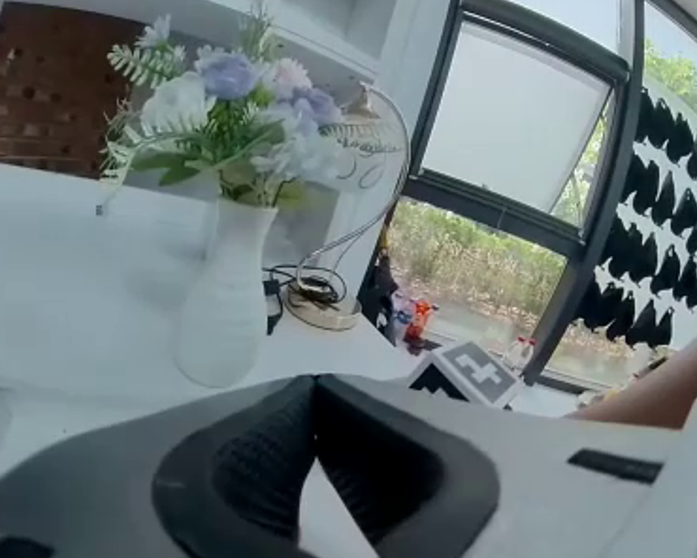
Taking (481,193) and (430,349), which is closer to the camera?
(481,193)

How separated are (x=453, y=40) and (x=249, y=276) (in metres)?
1.290

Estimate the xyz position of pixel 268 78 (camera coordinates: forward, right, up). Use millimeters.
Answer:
(184, -60, 158)

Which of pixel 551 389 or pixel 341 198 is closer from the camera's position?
pixel 341 198

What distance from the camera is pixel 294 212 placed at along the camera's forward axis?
33.03 inches

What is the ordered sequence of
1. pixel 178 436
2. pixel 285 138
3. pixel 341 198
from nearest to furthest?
1. pixel 178 436
2. pixel 285 138
3. pixel 341 198

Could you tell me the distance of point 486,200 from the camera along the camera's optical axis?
1.108 metres

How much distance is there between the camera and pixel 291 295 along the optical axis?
512 mm

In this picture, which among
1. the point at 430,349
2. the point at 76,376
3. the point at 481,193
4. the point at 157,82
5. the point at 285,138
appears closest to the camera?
the point at 157,82

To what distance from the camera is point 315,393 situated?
10.4 centimetres

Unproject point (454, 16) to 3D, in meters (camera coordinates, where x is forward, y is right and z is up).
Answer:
(0.867, 0.484, 1.058)

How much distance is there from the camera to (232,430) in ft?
0.224

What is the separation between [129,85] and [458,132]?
144.6 centimetres

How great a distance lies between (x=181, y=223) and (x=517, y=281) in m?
1.449

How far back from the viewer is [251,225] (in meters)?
0.239

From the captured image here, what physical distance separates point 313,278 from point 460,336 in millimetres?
1076

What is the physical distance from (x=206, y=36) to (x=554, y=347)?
1820 millimetres

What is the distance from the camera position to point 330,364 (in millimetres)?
409

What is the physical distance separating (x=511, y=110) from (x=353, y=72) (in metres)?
0.969

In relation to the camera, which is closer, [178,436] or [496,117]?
[178,436]

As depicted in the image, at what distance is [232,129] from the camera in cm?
16.5

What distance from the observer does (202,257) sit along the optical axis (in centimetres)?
56.7

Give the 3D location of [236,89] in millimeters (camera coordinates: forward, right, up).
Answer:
(144, -68, 118)
